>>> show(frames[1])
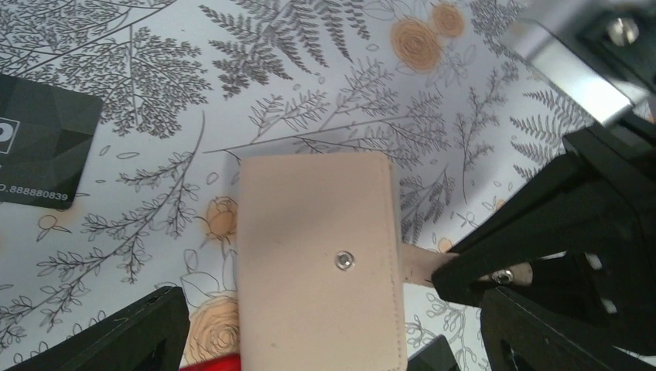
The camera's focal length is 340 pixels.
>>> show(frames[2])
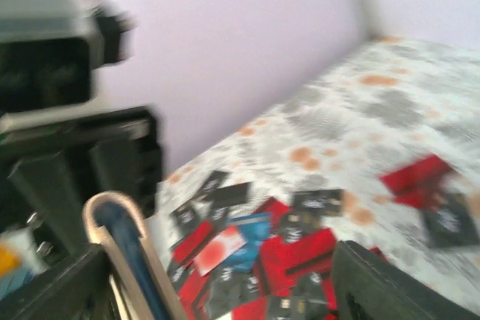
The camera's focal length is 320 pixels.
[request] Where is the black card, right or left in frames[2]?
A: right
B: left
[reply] A
